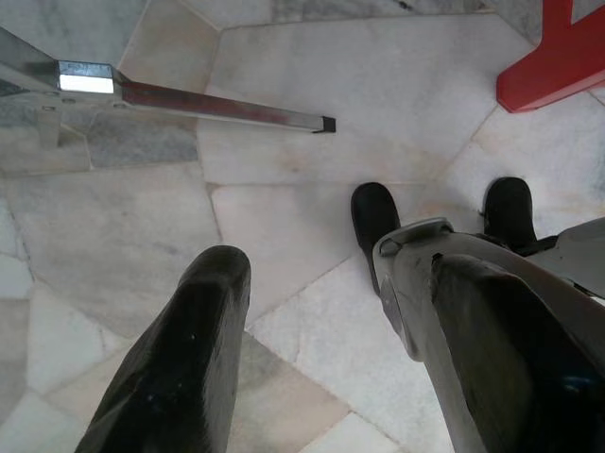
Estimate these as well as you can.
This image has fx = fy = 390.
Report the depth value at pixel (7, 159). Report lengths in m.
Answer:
approximately 0.620 m
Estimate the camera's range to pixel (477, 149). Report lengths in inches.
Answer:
approximately 24.1 in
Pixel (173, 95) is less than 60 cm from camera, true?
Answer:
yes
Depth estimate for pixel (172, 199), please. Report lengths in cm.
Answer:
approximately 62.7 cm
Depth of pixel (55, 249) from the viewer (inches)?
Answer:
approximately 25.3 in
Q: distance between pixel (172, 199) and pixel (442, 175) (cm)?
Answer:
approximately 44.2 cm
